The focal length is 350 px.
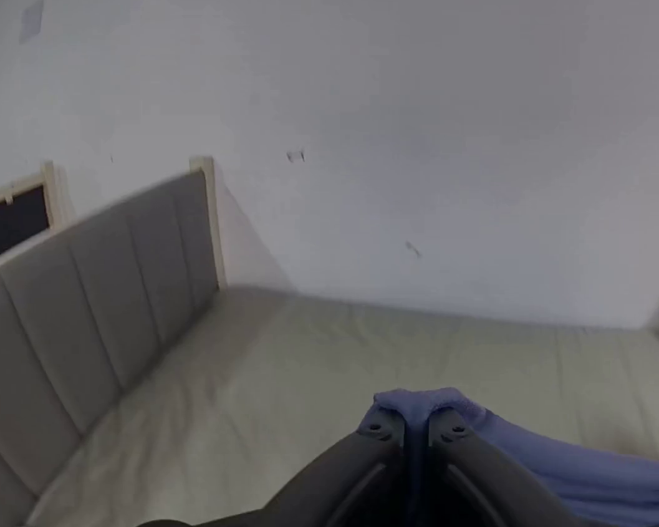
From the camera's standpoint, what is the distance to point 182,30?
2.837ft

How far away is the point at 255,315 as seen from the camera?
97.7cm

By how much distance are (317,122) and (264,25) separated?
311 mm

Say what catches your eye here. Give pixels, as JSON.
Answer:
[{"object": "grey padded headboard", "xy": [34, 340]}]

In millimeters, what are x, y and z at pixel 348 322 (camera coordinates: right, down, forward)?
(47, 156, 943)

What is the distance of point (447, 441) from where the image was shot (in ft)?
0.27

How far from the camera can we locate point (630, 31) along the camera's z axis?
517mm

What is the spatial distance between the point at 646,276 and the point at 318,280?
1.01 m

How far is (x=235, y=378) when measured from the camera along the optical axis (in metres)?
0.75

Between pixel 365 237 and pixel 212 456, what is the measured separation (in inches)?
25.85

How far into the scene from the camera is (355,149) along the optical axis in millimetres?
875

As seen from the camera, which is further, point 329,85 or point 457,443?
point 329,85

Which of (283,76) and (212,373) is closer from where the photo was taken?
(212,373)

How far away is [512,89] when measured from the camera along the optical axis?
69.5 centimetres

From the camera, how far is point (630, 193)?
2.247 feet

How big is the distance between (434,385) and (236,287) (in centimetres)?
67.9

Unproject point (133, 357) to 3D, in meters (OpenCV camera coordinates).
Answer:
(-0.454, 0.206, 0.729)
